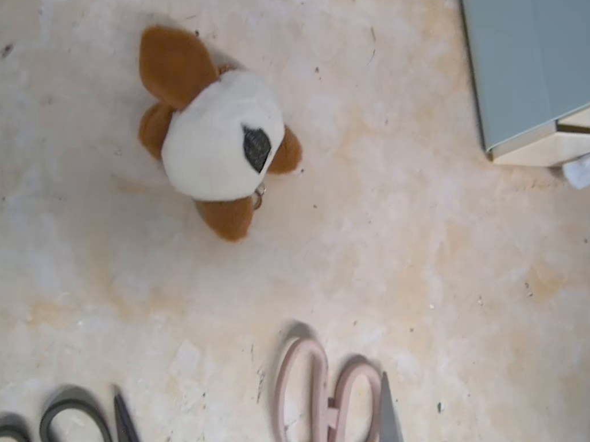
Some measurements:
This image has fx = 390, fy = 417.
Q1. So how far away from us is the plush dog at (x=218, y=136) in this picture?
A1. Roughly 18.9 cm from the viewpoint.

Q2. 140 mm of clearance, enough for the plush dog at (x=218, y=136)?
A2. Yes

